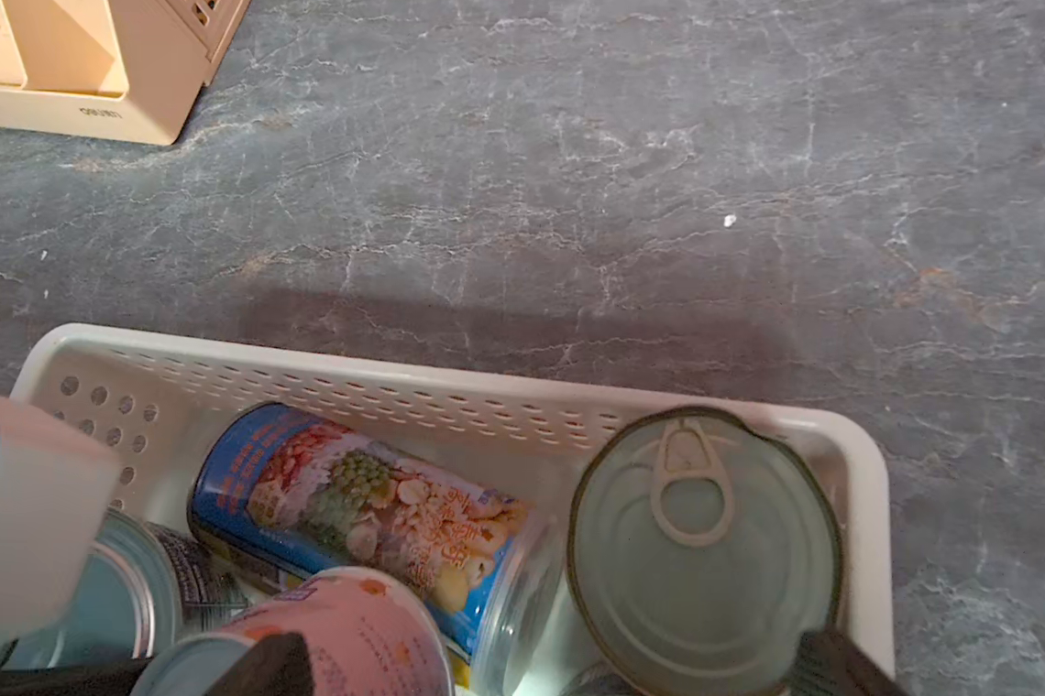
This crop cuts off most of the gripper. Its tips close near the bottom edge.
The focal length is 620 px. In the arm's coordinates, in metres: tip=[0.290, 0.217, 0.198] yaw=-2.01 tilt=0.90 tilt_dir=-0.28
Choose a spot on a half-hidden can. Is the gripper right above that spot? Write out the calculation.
Half-hidden can: at (310, 500)
Spot straight below the gripper: (602, 650)
Offset right in the image ≈ -0.115 m
Offset up in the image ≈ 0.045 m
Image right, in the arm's axes = (cos(yaw), sin(yaw)) = (cos(-2.01), sin(-2.01)) = (-0.425, -0.905)
Image up, in the arm's axes = (-sin(yaw), cos(yaw)) = (0.905, -0.425)
Move = offset right * image right + offset up * image up = -0.115 * (-0.425, -0.905) + 0.045 * (0.905, -0.425) = (0.090, 0.085) m
New position = tip + move = (0.290, 0.217) + (0.090, 0.085) = (0.380, 0.302) m
Length of the move = sqrt(0.090^2 + 0.085^2) = 0.124 m
Lined up (within 0.02 m)? 0.124 >= 0.02, so no
